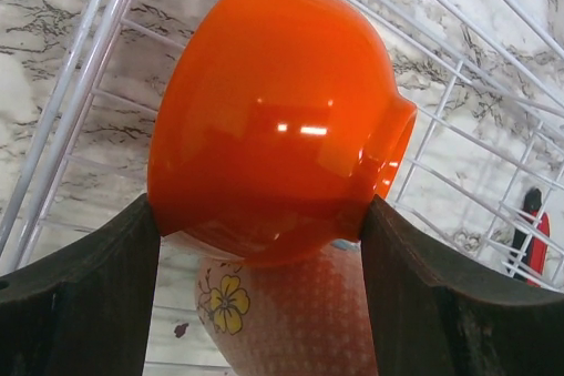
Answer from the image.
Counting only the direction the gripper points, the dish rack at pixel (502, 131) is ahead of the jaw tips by 155mm.
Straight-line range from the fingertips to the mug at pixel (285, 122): 42mm.
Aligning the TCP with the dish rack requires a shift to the right.
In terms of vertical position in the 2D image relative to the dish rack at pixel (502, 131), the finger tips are further down.
